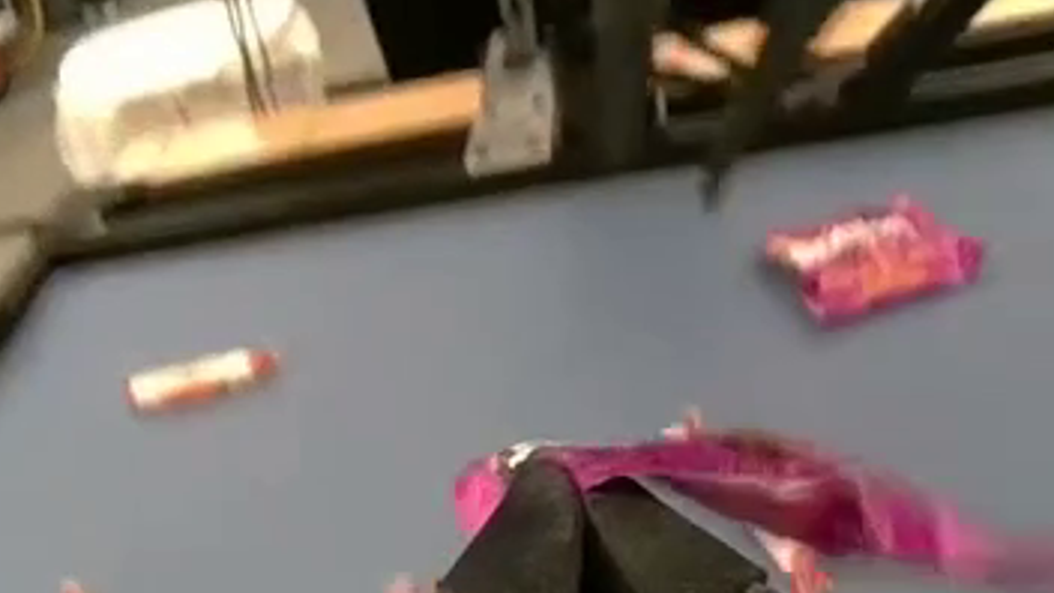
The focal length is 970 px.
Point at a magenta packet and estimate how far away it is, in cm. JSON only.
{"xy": [881, 256], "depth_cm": 43.0}
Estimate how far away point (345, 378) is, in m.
0.468
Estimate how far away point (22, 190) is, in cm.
304.0
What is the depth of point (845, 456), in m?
0.358
